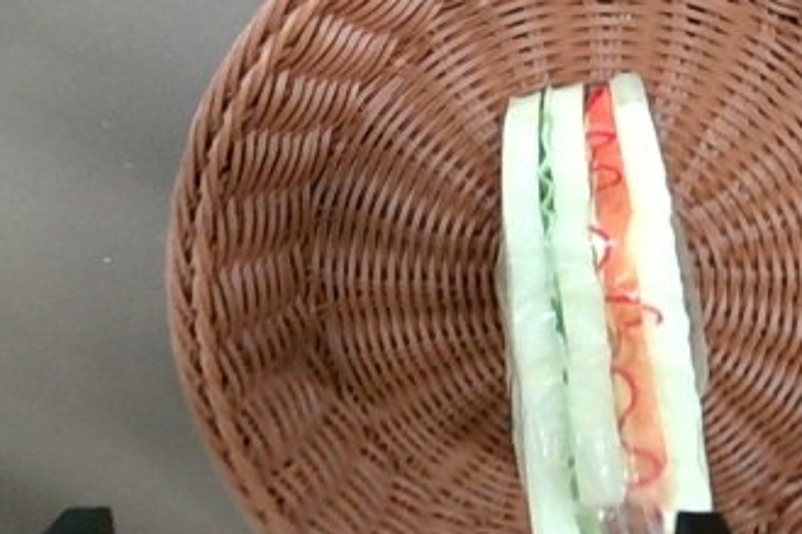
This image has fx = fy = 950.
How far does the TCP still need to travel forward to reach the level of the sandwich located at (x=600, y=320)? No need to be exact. Roughly 11 centimetres.
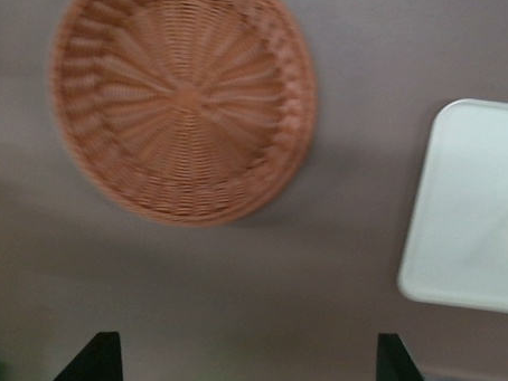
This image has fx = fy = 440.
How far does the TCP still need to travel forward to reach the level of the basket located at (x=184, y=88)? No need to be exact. Roughly 37 centimetres.
